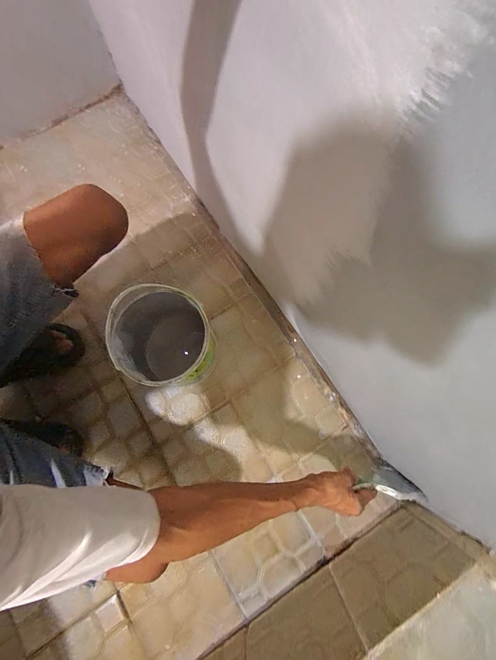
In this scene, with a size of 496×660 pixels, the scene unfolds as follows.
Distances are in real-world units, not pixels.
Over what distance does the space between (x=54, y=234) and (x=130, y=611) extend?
754 mm

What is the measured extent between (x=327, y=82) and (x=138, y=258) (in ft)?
2.095

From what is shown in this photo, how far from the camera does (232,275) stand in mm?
711

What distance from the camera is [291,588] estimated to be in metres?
0.538

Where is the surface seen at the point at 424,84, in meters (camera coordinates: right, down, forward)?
(0.107, -0.150, 0.159)

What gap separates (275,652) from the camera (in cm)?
44.2

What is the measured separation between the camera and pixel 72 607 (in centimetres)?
52.2

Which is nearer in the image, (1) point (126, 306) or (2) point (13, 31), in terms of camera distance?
(1) point (126, 306)

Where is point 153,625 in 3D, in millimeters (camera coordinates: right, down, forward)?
(-196, 615, 543)

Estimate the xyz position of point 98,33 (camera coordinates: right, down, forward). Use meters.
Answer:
(-0.423, -0.838, 0.739)

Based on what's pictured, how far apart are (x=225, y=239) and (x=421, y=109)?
1.983 ft

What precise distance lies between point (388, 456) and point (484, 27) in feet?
2.167

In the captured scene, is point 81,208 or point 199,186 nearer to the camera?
point 81,208

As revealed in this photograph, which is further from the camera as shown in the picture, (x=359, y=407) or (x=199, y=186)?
(x=199, y=186)

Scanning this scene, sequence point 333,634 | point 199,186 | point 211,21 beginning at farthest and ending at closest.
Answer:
point 199,186, point 333,634, point 211,21

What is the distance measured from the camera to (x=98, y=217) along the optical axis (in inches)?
19.72

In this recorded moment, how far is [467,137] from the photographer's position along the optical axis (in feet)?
0.514

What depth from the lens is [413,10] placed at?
0.480 ft

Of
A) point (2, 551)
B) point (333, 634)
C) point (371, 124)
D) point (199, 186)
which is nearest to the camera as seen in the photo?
point (2, 551)

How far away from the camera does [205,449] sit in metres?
0.605

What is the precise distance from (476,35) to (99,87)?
111.5 centimetres

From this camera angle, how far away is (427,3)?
0.140 metres

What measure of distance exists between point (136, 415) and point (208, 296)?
0.342 m
